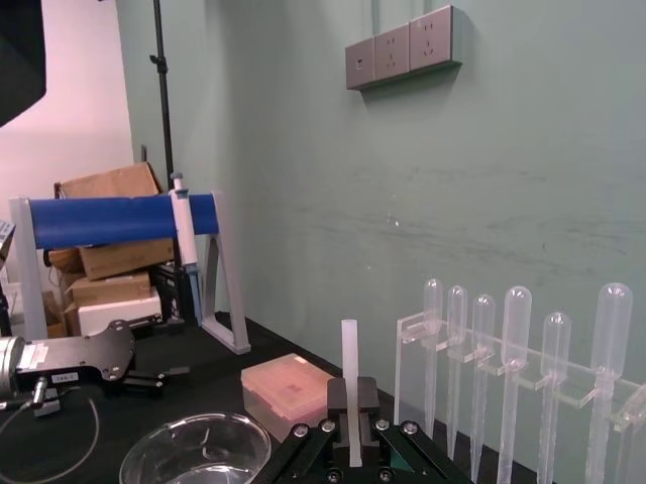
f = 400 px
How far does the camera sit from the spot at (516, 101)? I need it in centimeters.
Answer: I'd say 61.9 centimeters.
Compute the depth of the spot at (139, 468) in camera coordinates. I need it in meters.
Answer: That's 0.263 meters.
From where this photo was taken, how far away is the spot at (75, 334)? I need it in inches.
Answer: It's 61.3 inches away.
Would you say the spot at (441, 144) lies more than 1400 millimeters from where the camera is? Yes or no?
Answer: no
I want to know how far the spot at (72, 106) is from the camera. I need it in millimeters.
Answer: Close to 2185 millimeters.
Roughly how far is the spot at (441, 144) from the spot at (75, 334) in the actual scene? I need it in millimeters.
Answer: Around 1554 millimeters, point to point.
